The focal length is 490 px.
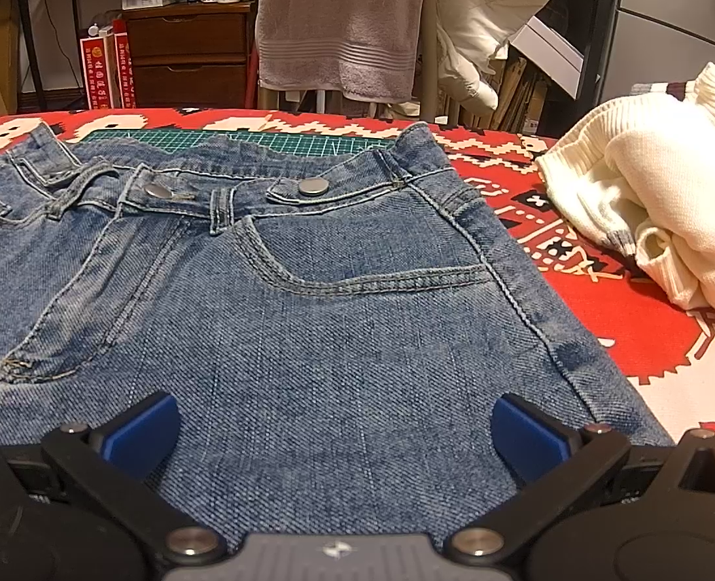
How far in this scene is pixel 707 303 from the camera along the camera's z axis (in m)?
0.220

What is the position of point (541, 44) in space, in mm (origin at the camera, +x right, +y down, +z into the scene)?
(543, -709, 1215)

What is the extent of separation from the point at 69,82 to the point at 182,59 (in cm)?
94.8

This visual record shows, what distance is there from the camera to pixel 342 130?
38.1 cm

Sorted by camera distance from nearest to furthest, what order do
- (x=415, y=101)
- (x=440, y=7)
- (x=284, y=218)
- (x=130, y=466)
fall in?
(x=130, y=466) < (x=284, y=218) < (x=440, y=7) < (x=415, y=101)

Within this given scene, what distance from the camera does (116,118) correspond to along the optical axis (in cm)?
39.8

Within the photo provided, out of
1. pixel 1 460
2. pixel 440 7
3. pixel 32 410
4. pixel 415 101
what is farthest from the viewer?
pixel 415 101

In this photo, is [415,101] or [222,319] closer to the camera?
[222,319]

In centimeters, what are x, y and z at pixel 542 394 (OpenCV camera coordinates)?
(6.6, 3.7, 16.2)

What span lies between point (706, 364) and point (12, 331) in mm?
314

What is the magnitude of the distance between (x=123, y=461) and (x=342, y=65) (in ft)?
2.599

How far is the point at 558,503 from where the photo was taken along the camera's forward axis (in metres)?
0.063

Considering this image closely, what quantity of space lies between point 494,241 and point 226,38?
152.3cm

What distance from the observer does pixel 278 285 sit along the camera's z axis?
0.649 ft

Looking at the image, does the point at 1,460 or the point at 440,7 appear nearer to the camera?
the point at 1,460

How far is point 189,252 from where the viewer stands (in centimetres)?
20.9

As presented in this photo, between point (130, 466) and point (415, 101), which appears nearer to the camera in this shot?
point (130, 466)

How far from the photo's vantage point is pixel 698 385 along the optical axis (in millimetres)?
179

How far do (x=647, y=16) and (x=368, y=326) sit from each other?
1440 mm

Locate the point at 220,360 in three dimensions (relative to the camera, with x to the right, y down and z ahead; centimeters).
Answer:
(-4.8, 2.5, 16.6)

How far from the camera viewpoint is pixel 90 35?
151.9 cm

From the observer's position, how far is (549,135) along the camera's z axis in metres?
1.481

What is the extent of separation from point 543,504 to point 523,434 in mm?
60
